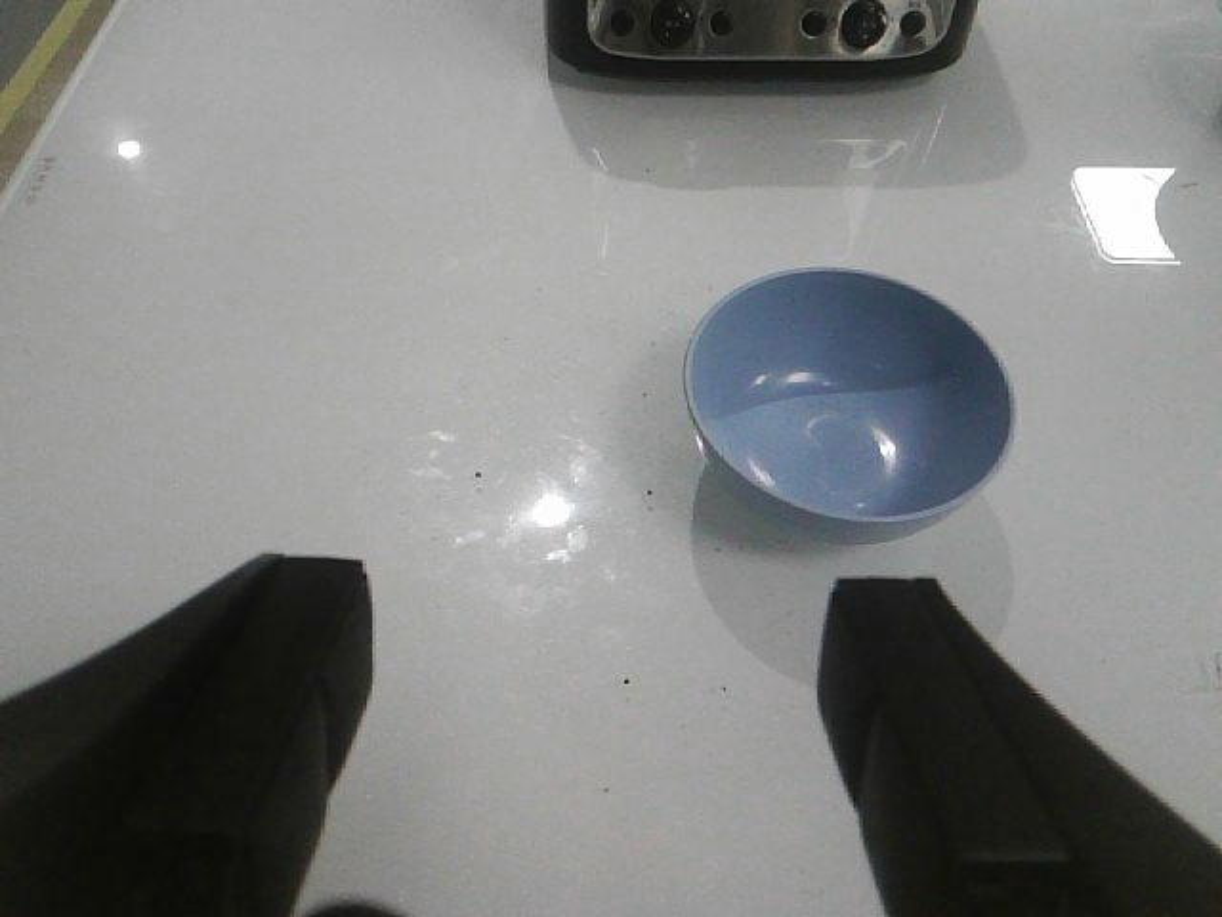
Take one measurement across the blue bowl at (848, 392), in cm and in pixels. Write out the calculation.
Physical size: about 13.2 cm
Opposite edges: (692, 344), (1005, 448)
Apparent size = sqrt((1005 - 692)^2 + (448 - 344)^2) = 330 px
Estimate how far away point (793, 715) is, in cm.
36.0
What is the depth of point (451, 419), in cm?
44.5
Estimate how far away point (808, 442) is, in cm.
43.7
